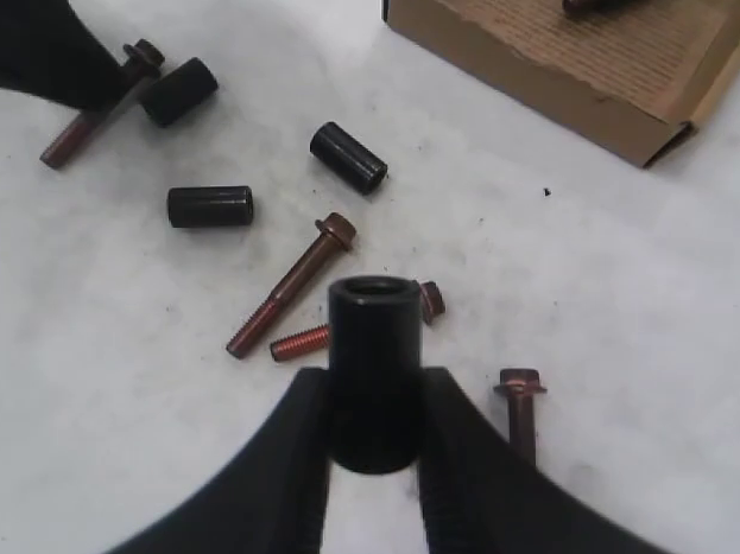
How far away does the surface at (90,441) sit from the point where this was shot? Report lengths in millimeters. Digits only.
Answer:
239
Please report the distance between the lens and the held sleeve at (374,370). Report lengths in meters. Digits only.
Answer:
0.104
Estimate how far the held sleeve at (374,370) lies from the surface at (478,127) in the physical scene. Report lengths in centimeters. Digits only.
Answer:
20.2
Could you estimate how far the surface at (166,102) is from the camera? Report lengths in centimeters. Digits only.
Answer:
26.5
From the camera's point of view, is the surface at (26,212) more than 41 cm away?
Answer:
No
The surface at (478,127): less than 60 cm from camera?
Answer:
Yes
